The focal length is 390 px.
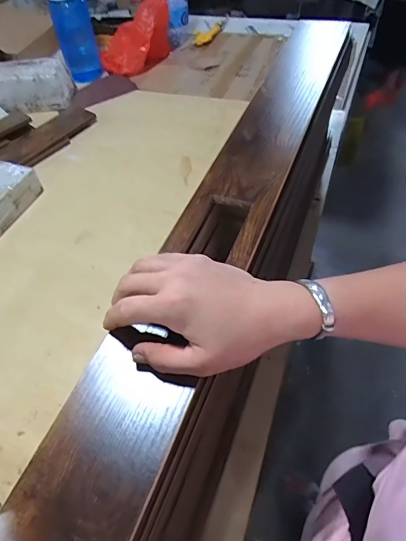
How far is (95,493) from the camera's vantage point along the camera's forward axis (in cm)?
25.2

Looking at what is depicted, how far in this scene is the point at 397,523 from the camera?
257mm

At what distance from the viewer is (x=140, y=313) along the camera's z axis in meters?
0.287

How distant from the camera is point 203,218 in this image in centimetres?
40.5

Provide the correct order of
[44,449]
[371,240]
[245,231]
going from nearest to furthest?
[44,449], [245,231], [371,240]

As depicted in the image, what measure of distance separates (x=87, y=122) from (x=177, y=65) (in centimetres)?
36.9

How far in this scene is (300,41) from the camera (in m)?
0.725

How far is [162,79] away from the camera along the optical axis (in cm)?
109.9

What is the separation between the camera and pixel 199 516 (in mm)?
434

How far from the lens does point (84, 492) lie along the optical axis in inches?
9.97

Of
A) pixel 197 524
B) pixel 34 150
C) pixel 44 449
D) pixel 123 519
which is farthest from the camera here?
pixel 34 150

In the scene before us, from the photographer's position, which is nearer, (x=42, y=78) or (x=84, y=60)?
(x=42, y=78)

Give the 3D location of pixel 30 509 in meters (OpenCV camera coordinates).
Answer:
(-0.108, 0.150, 0.249)

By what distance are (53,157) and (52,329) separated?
464 mm

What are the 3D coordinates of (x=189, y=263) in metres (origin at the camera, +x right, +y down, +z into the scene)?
(-0.011, -0.006, 0.313)

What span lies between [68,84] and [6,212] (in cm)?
49.2

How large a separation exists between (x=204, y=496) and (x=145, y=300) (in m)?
0.277

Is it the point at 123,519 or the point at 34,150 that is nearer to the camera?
the point at 123,519

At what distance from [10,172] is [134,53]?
0.566 meters

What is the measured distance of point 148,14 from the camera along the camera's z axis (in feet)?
3.398

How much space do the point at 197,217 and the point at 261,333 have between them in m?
0.155

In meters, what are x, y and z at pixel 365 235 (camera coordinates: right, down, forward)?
(0.763, -0.170, 1.905)
